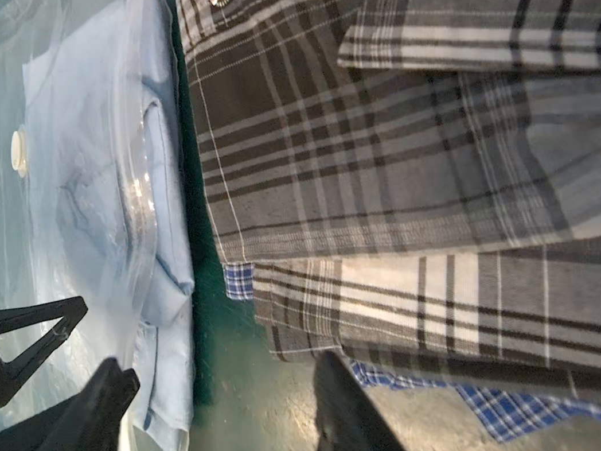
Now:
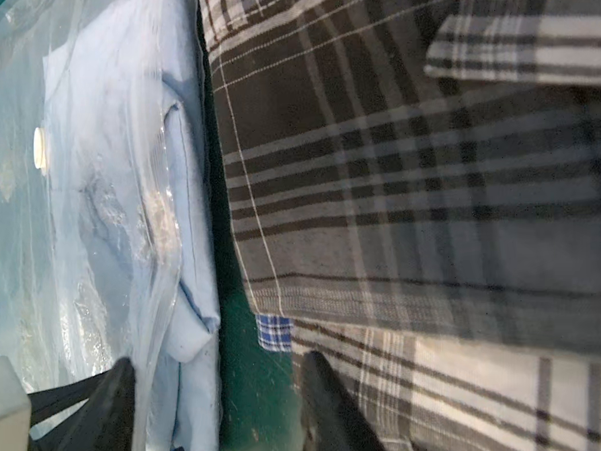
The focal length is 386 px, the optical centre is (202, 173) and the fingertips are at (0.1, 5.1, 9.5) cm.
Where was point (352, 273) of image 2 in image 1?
[296, 219]
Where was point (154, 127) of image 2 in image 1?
[134, 122]
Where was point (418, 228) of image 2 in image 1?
[340, 177]
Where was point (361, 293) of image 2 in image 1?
[303, 233]
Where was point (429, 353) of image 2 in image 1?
[351, 271]
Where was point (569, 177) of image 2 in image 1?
[424, 129]
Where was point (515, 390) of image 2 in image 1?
[405, 285]
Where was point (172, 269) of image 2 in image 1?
[149, 246]
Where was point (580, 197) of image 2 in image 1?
[431, 142]
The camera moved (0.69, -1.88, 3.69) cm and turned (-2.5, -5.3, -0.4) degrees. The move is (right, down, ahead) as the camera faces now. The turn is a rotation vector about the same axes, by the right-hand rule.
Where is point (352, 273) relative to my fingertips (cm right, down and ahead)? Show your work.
Same point in image 1: (296, 219)
Lens distortion: small
With the camera's turn undone = (296, 219) rotated by (2.5, 5.3, 0.4) degrees = (334, 204)
Parallax in y = 204 - 273 = -69 px
Pixels from centre = 204 - 173 = 31 px
Depth = (focal length * move down - pixels from centre * move ahead) / parallax = (386 * (-1.88) - 31 * 3.69) / (-69) = (-725.68 - 114.39) / (-69) = -840.07 / (-69) = 12.2 cm
Right of the camera: about 4.7 cm
Down from the camera: about 3.0 cm
From the fingertips = (right, down, depth) - fingertips = (4.7, 3.0, 12.2) - (0.1, 5.1, 9.5) = (4.6, -2.1, 2.7) cm
Between the fingers? no
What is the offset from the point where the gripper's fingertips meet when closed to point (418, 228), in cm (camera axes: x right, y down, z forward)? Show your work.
Same point in image 1: (340, 177)
Lens distortion: small
With the camera's turn undone = (340, 177) rotated by (2.5, 5.3, 0.4) degrees = (382, 161)
Parallax in y = 161 - 228 = -67 px
Pixels from centre = 161 - 173 = -12 px
Depth = (focal length * move down - pixels from centre * move ahead) / parallax = (386 * (-1.88) - (-12) * 3.69) / (-67) = (-725.68 - (-44.28)) / (-67) = -681.4 / (-67) = 10.2 cm
Right of the camera = (x - centre x) * depth / focal length = (418 - 202) * 10.2 / 386 = 5.7 cm
Down from the camera = (y - centre y) * depth / focal length = (228 - 173) * 10.2 / 386 = 1.5 cm
From the fingertips = (right, down, depth) - fingertips = (5.7, 1.5, 10.2) - (0.1, 5.1, 9.5) = (5.6, -3.6, 0.7) cm
Between the fingers? no
